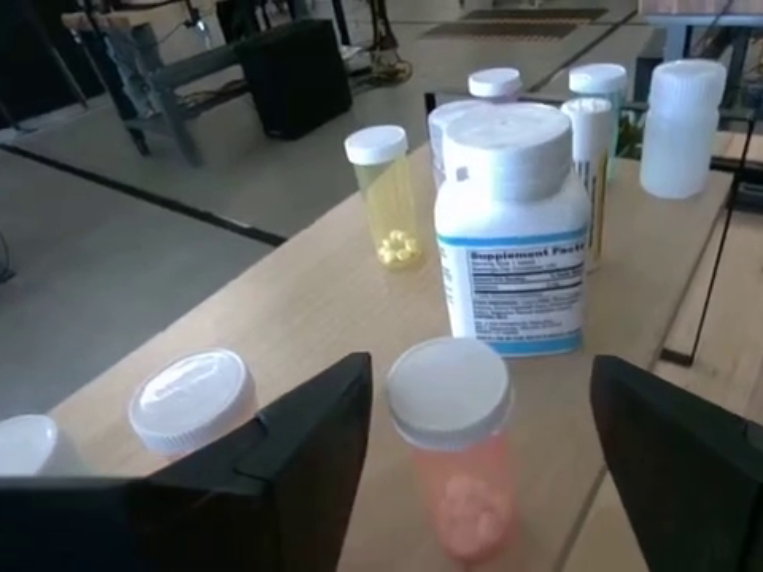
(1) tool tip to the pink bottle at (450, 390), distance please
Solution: 0.010m
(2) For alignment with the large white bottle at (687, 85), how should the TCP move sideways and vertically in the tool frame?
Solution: right: 0.102m; up: 0.064m
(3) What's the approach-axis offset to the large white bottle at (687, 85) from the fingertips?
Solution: 0.161m
